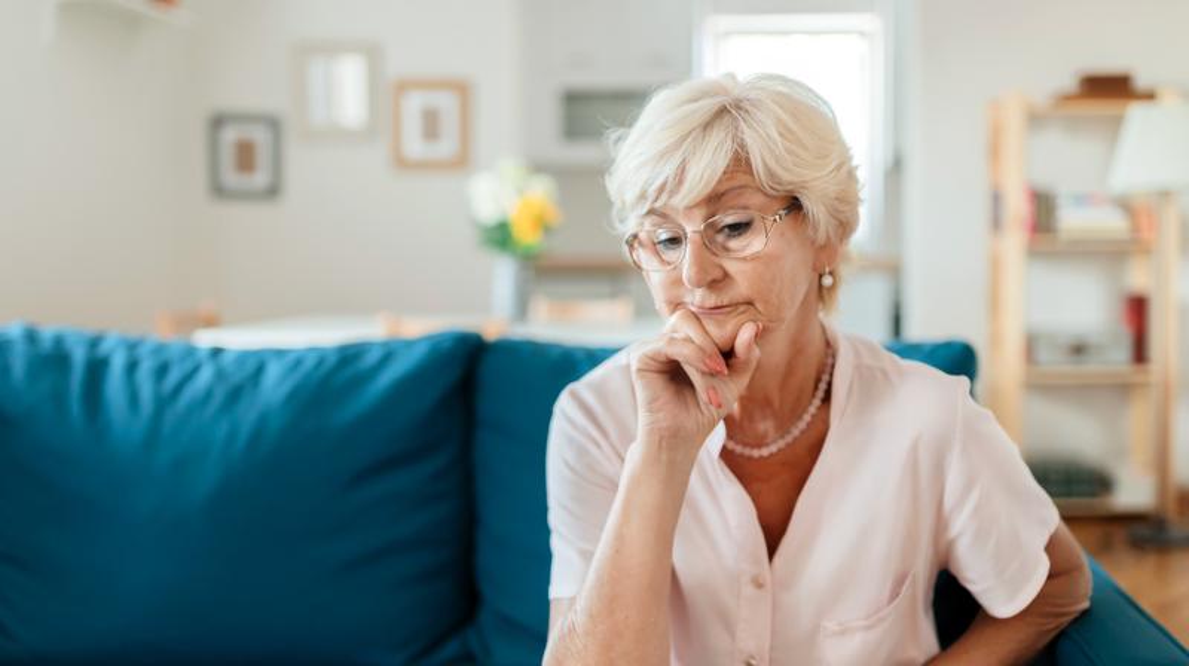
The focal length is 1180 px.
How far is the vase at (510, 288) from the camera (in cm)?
407.8
